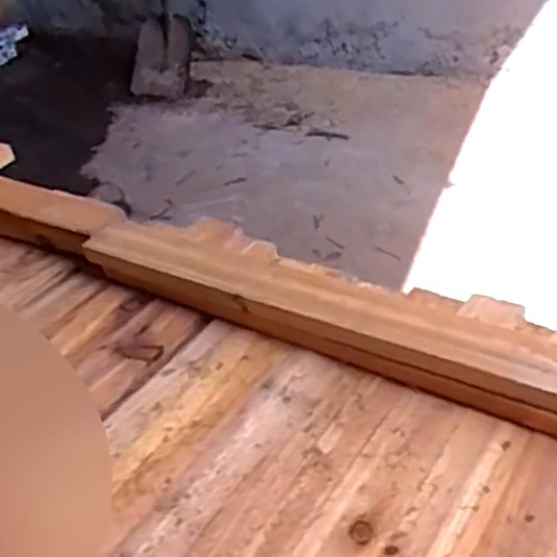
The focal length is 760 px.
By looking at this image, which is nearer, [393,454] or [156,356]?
[393,454]

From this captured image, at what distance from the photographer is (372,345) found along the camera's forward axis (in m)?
0.61

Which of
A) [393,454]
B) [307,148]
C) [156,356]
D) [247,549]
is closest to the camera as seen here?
[247,549]

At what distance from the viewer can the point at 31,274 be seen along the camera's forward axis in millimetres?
791

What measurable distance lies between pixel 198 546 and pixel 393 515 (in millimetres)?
132

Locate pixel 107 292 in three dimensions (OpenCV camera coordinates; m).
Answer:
(-0.167, 0.013, 0.743)

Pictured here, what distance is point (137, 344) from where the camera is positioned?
0.68 m

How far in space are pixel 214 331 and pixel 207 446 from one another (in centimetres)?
12.9

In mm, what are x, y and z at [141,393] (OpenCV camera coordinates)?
(-114, 95, 629)

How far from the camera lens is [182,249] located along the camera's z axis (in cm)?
71.3

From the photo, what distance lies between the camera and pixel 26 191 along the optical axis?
865 mm

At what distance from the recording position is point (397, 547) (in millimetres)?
488

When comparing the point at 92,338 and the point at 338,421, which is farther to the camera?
the point at 92,338

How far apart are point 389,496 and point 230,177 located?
2243 millimetres

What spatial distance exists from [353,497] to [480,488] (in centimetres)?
8.7

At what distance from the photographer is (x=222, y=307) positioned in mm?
670

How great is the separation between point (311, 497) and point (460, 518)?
102 millimetres

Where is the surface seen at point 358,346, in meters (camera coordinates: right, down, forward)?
(0.066, 0.056, 0.619)

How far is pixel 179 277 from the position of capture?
69.2 centimetres

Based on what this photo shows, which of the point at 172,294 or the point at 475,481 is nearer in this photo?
the point at 475,481

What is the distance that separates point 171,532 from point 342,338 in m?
0.21

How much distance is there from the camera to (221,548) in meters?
0.50

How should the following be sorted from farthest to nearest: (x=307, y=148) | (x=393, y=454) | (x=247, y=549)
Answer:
(x=307, y=148) > (x=393, y=454) > (x=247, y=549)
